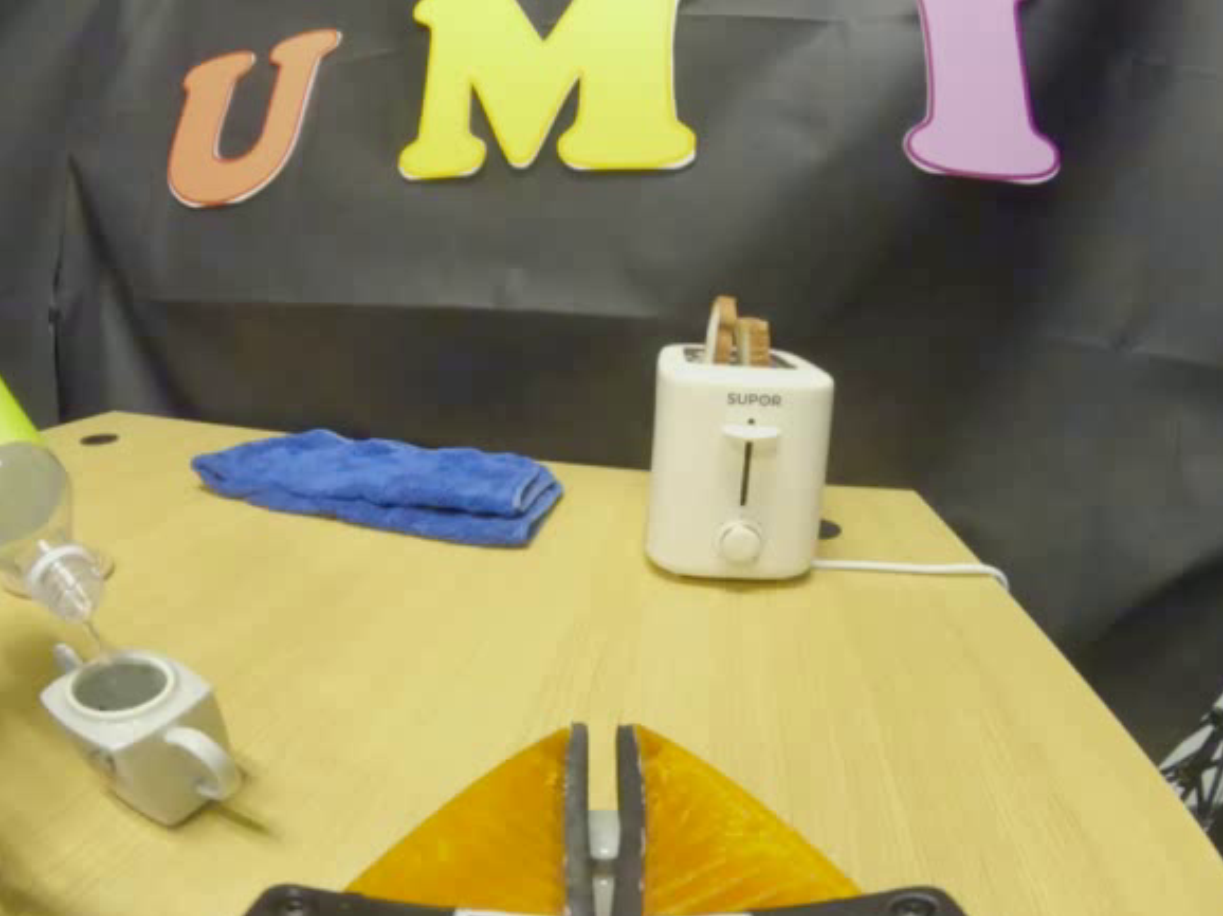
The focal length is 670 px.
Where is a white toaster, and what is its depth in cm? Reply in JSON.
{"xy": [743, 413], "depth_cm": 45.0}
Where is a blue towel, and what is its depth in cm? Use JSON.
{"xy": [432, 491], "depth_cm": 57.3}
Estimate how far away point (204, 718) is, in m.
0.20
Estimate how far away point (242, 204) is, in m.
0.79
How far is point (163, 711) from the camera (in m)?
0.19
